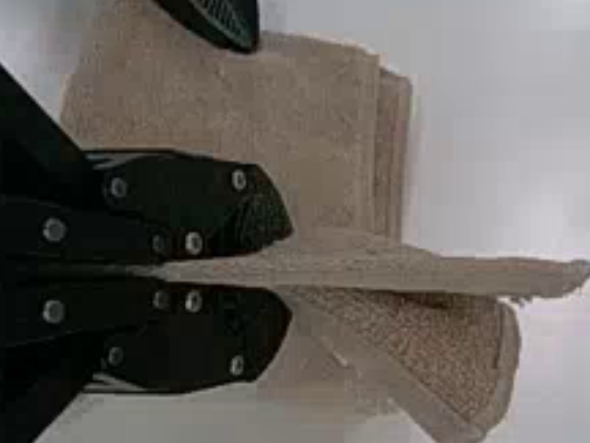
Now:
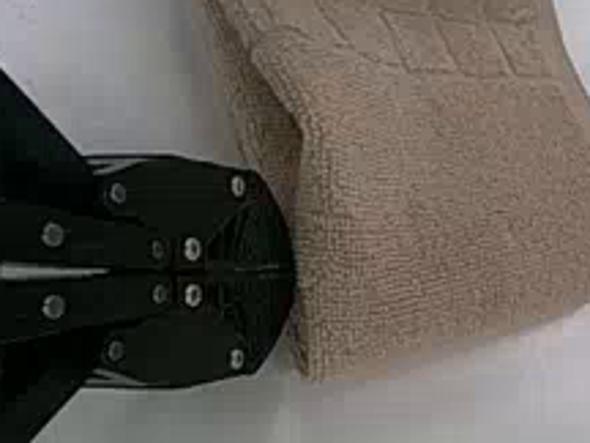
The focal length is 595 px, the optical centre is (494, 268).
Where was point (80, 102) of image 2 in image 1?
out of view
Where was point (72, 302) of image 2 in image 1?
on the gripper
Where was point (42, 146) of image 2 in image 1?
on the gripper
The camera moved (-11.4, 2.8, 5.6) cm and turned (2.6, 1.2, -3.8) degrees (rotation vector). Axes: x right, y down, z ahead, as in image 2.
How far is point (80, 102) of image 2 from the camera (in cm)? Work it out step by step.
Match in image 1: out of view, so can't triangulate
Depth ≈ 19.1 cm
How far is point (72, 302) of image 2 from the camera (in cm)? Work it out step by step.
Match in image 1: it moves with the camera, so can't triangulate
Depth ≈ 12.1 cm
